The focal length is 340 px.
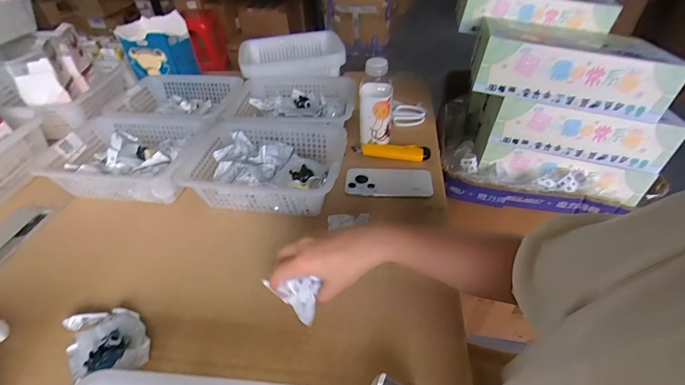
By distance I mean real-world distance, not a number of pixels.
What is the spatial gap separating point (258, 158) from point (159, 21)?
63.1 cm

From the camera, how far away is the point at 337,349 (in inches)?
16.68

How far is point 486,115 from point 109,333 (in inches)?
30.85

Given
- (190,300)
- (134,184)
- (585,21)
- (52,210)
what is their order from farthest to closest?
(585,21)
(52,210)
(134,184)
(190,300)

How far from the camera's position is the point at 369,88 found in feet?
2.203

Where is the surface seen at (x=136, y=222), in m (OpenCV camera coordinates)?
(-0.364, 0.052, 0.600)

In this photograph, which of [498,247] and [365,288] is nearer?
[498,247]

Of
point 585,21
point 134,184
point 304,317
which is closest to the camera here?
point 304,317

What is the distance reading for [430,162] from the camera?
2.295ft

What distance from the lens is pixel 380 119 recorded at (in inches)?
26.86

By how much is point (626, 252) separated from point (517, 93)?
1.489ft

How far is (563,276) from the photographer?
12.45 inches

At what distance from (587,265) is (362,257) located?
0.209 metres

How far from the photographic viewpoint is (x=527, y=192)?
0.676m

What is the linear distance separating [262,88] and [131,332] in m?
0.601

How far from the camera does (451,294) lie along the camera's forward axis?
46.0 centimetres

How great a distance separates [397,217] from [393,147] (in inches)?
6.47

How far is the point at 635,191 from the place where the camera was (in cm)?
67.2

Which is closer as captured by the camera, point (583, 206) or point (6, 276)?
point (6, 276)

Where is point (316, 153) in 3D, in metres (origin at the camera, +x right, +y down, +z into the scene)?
(-0.052, -0.078, 0.682)

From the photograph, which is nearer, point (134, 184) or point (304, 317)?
point (304, 317)

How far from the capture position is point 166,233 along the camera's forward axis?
57.9 cm

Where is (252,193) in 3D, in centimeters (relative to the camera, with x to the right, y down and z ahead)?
(-14.6, 0.2, 55.1)
